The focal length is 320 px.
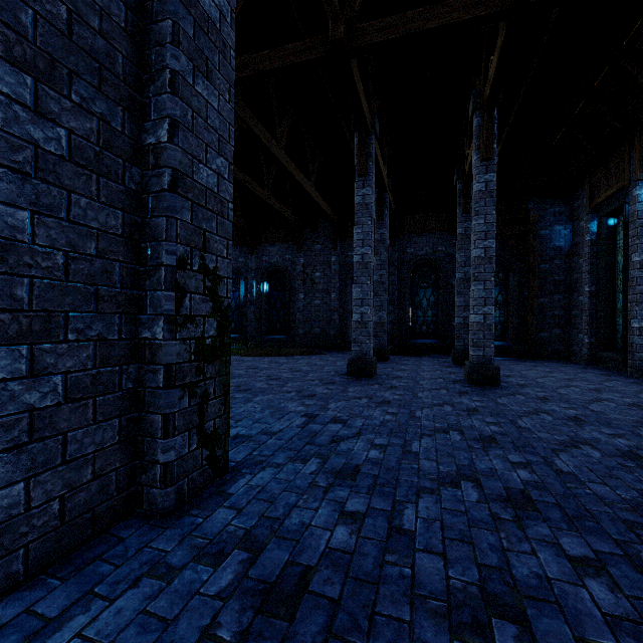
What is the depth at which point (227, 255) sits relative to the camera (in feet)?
10.2

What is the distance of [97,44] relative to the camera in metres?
2.16

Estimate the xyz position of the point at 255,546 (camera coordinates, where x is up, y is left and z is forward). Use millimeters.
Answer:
(-1494, 438, 2139)

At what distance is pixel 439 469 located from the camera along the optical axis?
3295 millimetres

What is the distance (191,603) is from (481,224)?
869 centimetres

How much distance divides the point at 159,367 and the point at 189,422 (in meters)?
0.54

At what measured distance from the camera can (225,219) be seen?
10.0 ft

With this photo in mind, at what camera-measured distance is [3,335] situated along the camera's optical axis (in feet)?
5.56

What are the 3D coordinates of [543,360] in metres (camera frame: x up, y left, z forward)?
(-1.66, -9.49, 13.77)

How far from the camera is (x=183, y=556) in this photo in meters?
2.04

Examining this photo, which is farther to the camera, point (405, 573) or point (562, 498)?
point (562, 498)

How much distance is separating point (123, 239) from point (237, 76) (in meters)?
6.33

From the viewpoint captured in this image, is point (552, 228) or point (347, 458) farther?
point (552, 228)

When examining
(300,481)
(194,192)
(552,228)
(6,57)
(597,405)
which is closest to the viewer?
(6,57)

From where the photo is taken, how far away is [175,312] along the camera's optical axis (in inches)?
97.0

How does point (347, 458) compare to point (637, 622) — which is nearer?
point (637, 622)

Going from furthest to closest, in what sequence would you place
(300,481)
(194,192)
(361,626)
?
(300,481)
(194,192)
(361,626)

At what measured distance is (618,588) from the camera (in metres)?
1.83

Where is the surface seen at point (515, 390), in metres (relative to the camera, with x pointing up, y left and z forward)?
(-1.57, -4.44, 7.35)

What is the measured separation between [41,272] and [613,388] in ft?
34.8

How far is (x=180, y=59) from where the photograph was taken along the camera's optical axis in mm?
2482

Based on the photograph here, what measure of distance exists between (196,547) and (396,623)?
4.29 feet

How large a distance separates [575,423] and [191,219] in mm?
5946
